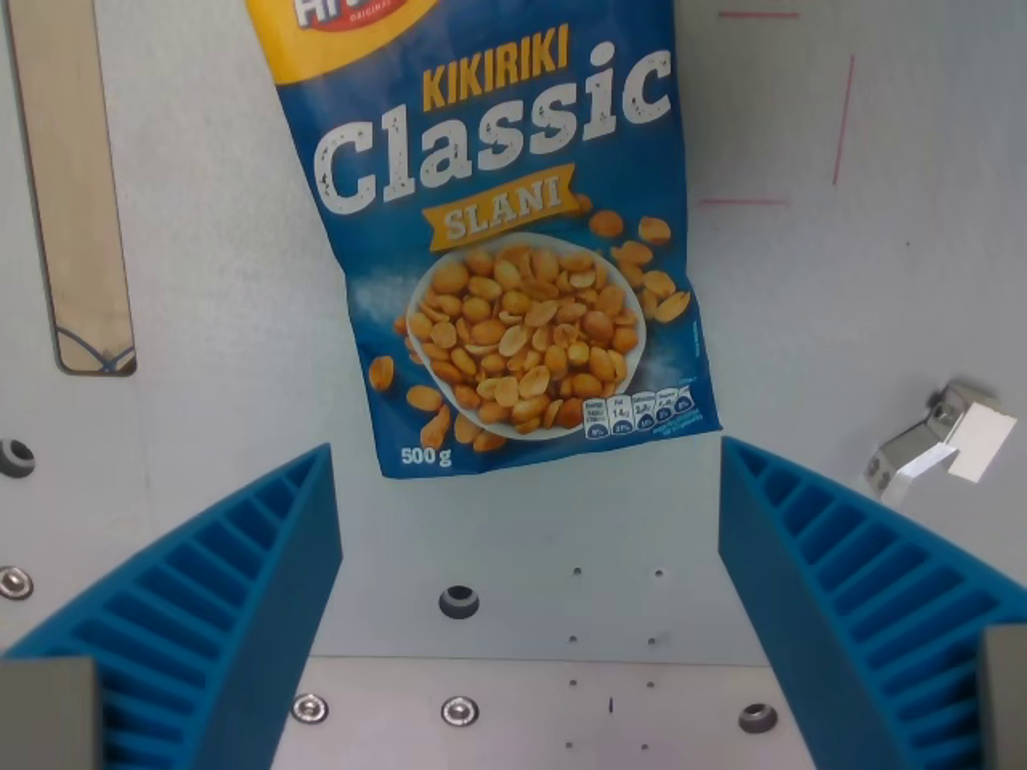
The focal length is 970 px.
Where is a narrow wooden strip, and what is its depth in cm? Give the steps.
Position in the image: (73, 177)
Edge pixels: (33, 192), (115, 182)
Size in pixels = √((115 − 33)² + (192 − 182)²) = 83 px
True size ≈ 3.6 cm
Depth = focal length × true size ÷ size in pixels = 970 × 3.6 ÷ 83 = 42.1 cm
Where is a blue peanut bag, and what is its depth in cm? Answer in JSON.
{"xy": [506, 243], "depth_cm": 38.3}
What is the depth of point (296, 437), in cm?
47.7
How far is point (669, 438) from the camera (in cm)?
47.9
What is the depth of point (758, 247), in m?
0.43
